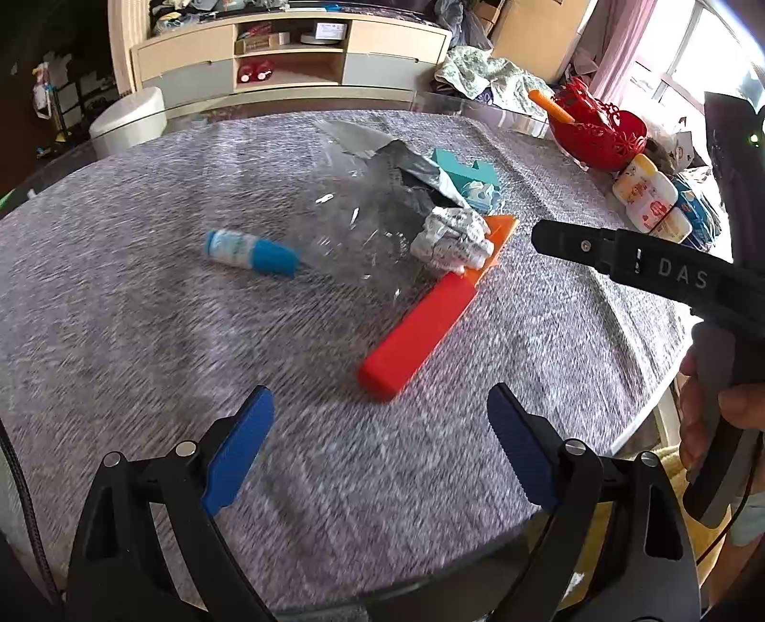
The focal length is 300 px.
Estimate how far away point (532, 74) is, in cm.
112.9
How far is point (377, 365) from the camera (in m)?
0.125
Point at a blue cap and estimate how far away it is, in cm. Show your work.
Location: (269, 255)
Edge pixels: (271, 272), (278, 243)
Apparent span = √((278 − 271)² + (272 − 243)²) = 30 px
Actual span ≈ 1.6 cm
Distance = focal length × actual span / apparent span = 300 × 1.6 / 30 = 16.0 cm
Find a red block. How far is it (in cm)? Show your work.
Location: (397, 359)
Edge pixels: (401, 321), (433, 349)
Apparent span = √((433 − 401)² + (349 − 321)²) = 43 px
Actual span ≈ 2.0 cm
Distance = focal length × actual span / apparent span = 300 × 2.0 / 43 = 14.0 cm
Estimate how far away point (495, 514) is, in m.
0.114
